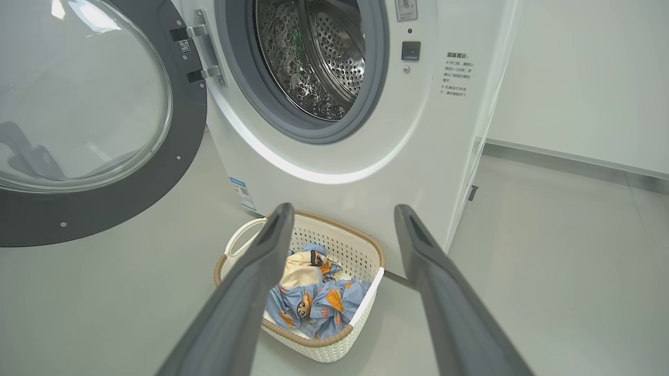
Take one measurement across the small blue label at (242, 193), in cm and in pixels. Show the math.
Physical size ≈ 10.8 cm
Edges: (235, 178), (252, 211)
Size in pixels = √((252 - 235)² + (211 - 178)²) = 37 px
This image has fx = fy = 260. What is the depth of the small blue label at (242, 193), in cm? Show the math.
Depth = focal length · physical size / size in pixels = 260 · 10.8 / 37 = 75.9 cm
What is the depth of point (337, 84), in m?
0.705
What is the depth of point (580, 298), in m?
0.504
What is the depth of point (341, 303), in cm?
42.0
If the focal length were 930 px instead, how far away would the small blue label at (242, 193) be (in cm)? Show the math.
Depth = focal length · physical size / size in pixels = 930 · 10.8 / 37 = 271.5 cm
